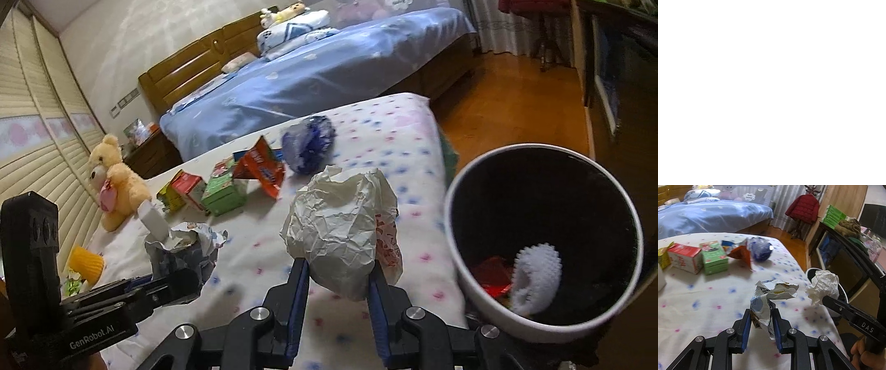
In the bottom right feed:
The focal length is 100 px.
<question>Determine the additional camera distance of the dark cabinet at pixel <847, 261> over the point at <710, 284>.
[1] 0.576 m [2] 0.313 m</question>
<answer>[2]</answer>
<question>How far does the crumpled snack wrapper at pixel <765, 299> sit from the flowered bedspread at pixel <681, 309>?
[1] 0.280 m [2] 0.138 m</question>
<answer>[2]</answer>
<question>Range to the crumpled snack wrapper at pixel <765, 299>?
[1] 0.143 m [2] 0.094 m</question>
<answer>[2]</answer>
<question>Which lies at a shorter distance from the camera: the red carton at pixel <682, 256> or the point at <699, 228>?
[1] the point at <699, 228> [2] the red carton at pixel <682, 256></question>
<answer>[2]</answer>
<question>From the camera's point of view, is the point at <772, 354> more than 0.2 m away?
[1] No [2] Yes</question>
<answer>[1]</answer>
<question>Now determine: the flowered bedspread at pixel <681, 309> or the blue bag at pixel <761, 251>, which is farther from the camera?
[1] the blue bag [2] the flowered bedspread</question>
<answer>[1]</answer>
